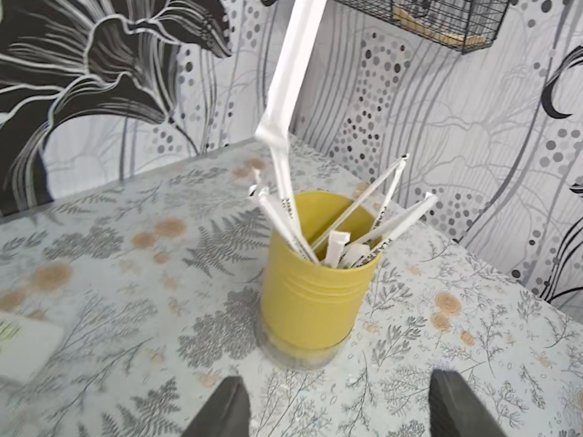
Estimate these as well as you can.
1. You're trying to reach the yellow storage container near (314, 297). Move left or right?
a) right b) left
b)
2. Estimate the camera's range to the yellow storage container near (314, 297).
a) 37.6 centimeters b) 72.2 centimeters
a)
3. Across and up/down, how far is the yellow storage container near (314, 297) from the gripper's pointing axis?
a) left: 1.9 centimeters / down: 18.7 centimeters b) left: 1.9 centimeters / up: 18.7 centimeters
a)
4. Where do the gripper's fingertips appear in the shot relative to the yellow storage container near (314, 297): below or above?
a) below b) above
a)
